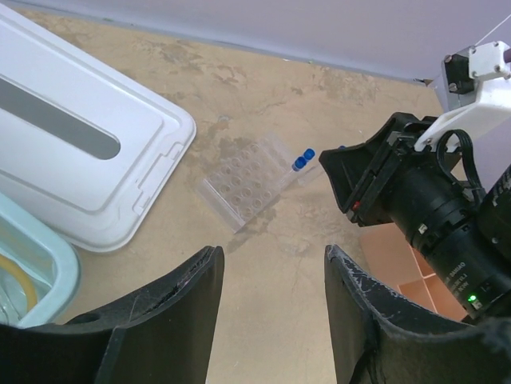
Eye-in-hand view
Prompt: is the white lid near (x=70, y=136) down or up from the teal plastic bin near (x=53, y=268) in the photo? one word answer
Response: Up.

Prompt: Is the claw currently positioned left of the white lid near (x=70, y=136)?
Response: No.

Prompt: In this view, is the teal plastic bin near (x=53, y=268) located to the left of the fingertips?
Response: Yes.

